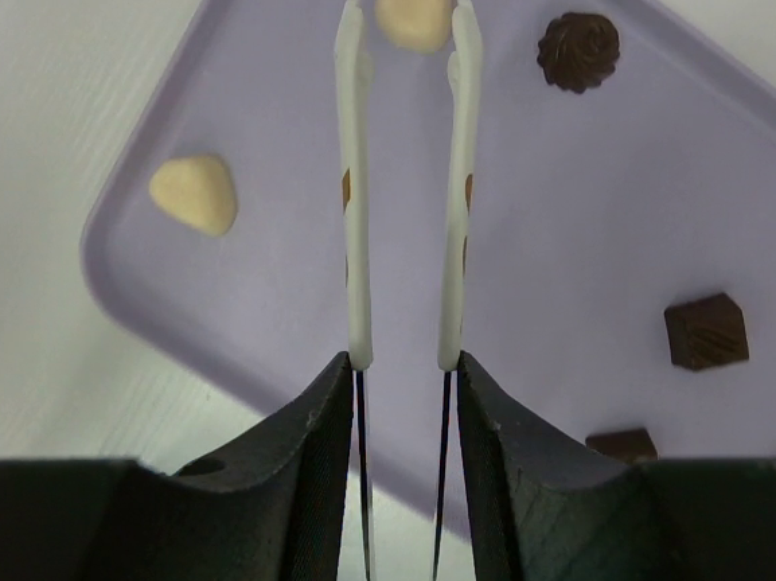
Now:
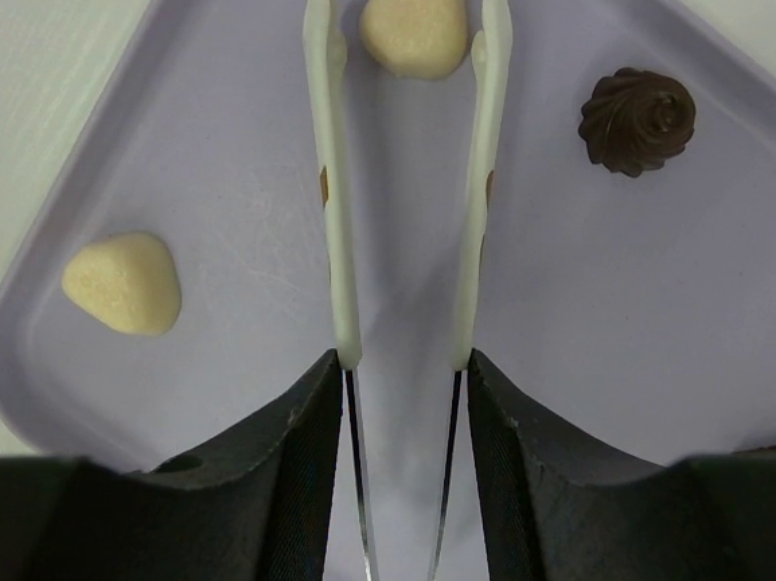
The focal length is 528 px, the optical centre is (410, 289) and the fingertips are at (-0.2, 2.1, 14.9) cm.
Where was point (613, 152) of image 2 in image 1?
[563, 74]
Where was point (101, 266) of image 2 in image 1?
[178, 178]
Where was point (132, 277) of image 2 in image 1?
[201, 189]
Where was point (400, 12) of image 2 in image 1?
[403, 2]
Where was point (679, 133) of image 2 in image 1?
[607, 52]
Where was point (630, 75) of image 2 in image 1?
[570, 16]
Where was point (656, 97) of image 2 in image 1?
[589, 28]
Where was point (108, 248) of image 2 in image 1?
[183, 164]
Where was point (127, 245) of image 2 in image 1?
[197, 164]
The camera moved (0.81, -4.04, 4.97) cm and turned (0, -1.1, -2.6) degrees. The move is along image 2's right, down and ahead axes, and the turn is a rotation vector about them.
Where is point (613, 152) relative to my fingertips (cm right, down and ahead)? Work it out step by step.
Same point in image 1: (563, 74)
Lens distortion: small
Without the rotation = (563, 74) rotated by (0, 1.1, 2.6) degrees = (584, 80)
Disparity in y = 80 - 152 = -72 px
Pixels from centre = 80 - 289 = -209 px
Depth = (focal length · move down - pixels from centre · move ahead) / disparity = (528 · (-4.04) - (-209) · 4.97) / (-72) = (-2133.12 - (-1038.73)) / (-72) = -1094.39 / (-72) = 15.2 cm
Right of the camera = (x - centre x) · depth / focal length = (613 - 410) · 15.2 / 528 = 5.8 cm
Down from the camera = (y - centre y) · depth / focal length = (152 - 289) · 15.2 / 528 = -3.9 cm
Offset = (right, down, depth) - fingertips = (5.8, -3.9, 15.2) - (-0.2, 2.1, 14.9) = (6.0, -6.0, 0.3) cm
Would the fingertips close on that exact spot? no
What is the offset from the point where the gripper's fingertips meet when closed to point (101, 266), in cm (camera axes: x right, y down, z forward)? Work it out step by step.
Same point in image 1: (178, 178)
Lens distortion: small
Without the rotation = (178, 178) rotated by (0, 1.1, 2.6) degrees = (195, 169)
Disparity in y = 169 - 266 = -97 px
Pixels from centre = 169 - 289 = -120 px
Depth = (focal length · move down - pixels from centre · move ahead) / disparity = (528 · (-4.04) - (-120) · 4.97) / (-97) = (-2133.12 - (-596.4)) / (-97) = -1536.72 / (-97) = 15.8 cm
Right of the camera ≈ -9.4 cm
Down from the camera ≈ -0.7 cm
Offset = (right, down, depth) - fingertips = (-9.4, -0.7, 15.8) - (-0.2, 2.1, 14.9) = (-9.2, -2.8, 0.9) cm
Would the fingertips close on that exact spot? no
